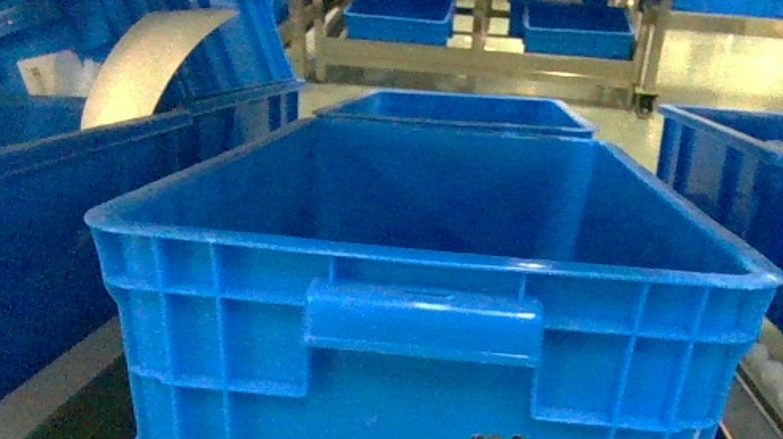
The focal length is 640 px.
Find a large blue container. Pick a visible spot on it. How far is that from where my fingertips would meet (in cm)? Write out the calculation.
Where the fingertips would meet: pixel (499, 437), depth ≈ 10.0 cm
Large blue container: pixel (349, 295), depth ≈ 27.6 cm
Forward = object depth − fingertip depth = 27.6 − 10.0 = 17.6 cm
Right of the fingertips ≈ -4.9 cm
Down from the fingertips ≈ -2.2 cm
Distance = √(forward² + right² + down²) = √(17.6² + (-4.9)² + (-2.2)²) = 18.4 cm
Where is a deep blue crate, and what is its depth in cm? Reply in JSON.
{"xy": [731, 159], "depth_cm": 78.7}
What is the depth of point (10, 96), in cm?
71.8
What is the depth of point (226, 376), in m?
0.309
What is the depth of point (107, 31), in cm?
70.3
